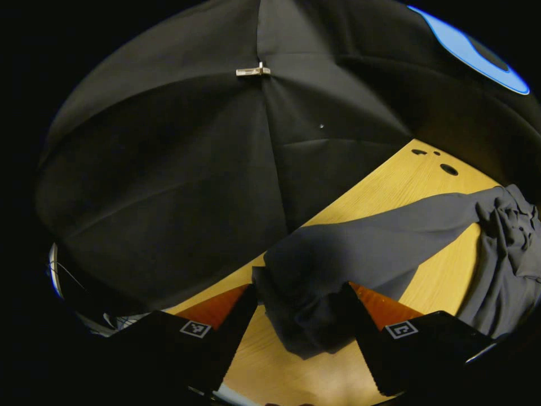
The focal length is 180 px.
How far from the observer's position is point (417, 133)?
394 mm

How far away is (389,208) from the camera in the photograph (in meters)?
0.231

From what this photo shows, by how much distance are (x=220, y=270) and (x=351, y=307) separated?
2.186 feet

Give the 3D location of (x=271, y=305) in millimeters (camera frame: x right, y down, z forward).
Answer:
(-3, 100, 134)

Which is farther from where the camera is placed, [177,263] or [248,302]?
[177,263]

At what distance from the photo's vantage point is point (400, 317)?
0.064 meters

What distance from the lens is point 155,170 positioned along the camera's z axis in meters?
0.421

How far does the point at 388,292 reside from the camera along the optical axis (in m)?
0.132

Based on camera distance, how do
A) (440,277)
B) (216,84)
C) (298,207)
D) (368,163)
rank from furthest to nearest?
(298,207) → (368,163) → (216,84) → (440,277)

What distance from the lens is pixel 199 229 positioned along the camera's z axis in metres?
0.571

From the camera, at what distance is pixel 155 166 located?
0.417m

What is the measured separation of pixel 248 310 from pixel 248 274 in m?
0.062

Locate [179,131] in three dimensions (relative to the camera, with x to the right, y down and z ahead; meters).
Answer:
(-0.248, -0.210, 0.397)

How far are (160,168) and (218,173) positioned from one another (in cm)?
17.9

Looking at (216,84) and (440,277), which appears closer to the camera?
(440,277)

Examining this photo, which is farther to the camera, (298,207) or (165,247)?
(298,207)

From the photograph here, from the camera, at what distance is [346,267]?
155 millimetres

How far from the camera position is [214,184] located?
52.4 cm

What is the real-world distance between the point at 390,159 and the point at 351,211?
23.2cm

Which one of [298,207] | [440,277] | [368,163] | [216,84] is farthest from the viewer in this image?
[298,207]

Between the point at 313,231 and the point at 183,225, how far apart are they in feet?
1.595

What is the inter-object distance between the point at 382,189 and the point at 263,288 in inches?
10.40

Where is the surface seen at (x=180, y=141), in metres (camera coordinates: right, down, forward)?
(-0.249, -0.185, 0.416)
